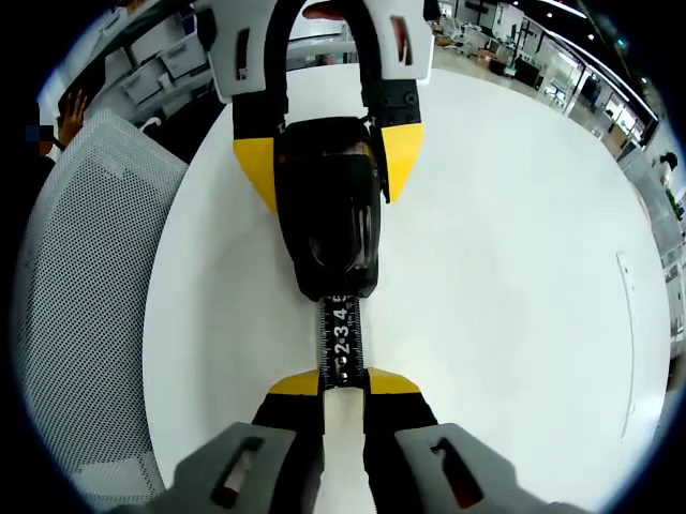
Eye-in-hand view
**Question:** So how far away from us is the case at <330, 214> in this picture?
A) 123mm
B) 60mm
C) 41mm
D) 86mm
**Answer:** D

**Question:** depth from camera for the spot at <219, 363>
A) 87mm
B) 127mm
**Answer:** B

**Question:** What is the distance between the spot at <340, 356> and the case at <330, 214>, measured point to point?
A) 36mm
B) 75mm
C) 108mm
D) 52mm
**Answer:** B

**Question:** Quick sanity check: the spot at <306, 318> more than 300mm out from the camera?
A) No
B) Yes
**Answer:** A

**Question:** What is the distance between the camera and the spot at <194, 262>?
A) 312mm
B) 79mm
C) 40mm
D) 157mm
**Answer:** D

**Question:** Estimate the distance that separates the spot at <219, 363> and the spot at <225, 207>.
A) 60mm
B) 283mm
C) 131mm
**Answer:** C

